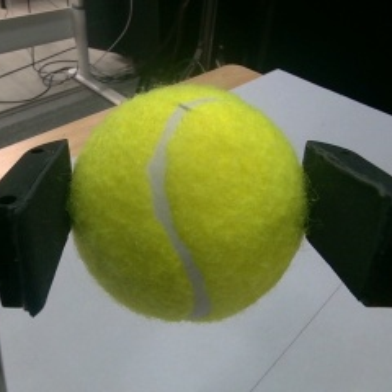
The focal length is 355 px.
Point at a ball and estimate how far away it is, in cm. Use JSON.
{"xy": [188, 200], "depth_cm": 8.5}
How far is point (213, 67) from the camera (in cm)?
161.3
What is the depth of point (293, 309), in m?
0.284
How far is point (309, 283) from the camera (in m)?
0.304
